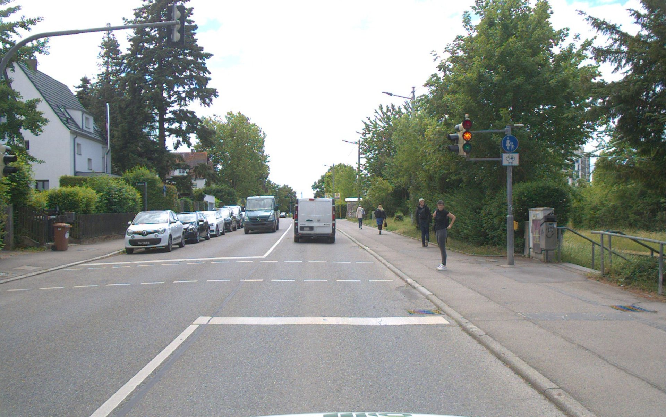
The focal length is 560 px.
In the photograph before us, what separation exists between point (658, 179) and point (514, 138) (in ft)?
20.8

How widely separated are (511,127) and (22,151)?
20.1m

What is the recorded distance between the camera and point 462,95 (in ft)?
62.0

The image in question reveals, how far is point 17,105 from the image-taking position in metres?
23.6

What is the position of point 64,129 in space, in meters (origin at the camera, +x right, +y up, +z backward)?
(-20.42, 5.34, -41.75)

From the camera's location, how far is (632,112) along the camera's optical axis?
10.8 meters

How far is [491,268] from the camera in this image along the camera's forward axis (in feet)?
45.6

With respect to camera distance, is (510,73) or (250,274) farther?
(510,73)

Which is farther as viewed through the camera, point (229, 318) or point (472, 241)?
point (472, 241)

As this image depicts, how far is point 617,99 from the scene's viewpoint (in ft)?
36.1

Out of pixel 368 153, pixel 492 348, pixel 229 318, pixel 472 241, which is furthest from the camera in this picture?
pixel 368 153

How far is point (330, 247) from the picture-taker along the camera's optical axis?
22281 millimetres

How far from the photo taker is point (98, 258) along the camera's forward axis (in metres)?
19.0

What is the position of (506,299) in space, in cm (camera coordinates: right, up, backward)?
(276, -147, -919)

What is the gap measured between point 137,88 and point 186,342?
1896 inches

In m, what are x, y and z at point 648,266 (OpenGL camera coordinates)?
(5.81, -1.09, -10.52)

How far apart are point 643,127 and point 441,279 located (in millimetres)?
4970

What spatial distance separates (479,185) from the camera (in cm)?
2409

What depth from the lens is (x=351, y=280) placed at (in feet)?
39.5

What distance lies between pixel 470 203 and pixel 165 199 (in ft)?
75.5

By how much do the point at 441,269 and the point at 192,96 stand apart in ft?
143

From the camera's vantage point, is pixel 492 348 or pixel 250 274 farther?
pixel 250 274

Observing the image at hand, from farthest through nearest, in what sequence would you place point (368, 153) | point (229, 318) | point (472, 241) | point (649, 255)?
1. point (368, 153)
2. point (472, 241)
3. point (649, 255)
4. point (229, 318)
